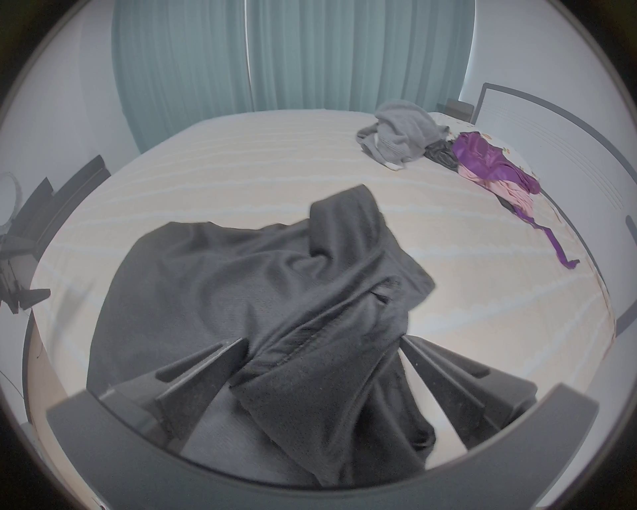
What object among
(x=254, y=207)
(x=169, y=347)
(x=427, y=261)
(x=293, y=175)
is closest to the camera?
(x=169, y=347)

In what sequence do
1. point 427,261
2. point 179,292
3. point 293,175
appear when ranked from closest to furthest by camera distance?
1. point 179,292
2. point 427,261
3. point 293,175

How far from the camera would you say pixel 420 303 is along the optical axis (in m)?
0.133

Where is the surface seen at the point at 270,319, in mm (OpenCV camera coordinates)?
(-31, 41, 105)

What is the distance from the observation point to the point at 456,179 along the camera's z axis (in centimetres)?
30.3

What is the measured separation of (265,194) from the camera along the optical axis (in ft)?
0.748

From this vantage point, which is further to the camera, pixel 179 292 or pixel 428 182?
pixel 428 182

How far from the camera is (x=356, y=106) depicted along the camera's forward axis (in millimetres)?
1066

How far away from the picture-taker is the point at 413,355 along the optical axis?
74mm

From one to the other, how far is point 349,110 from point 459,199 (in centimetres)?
134.4

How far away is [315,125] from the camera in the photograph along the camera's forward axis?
1.692 feet

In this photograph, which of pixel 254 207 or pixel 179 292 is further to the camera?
pixel 254 207

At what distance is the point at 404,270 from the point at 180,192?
35.4 cm

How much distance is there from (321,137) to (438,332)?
0.489 meters

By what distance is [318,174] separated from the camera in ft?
0.867

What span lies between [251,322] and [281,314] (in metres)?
0.020

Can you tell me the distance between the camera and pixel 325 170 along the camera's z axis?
0.897ft

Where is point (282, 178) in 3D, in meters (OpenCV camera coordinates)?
(-0.057, -0.120, 0.254)

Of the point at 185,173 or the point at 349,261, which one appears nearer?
the point at 349,261

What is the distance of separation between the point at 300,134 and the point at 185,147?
40.3cm

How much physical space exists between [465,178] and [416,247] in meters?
0.335

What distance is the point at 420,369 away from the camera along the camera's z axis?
6.8 cm

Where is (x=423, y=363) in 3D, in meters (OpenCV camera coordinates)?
(0.050, 0.051, 0.065)
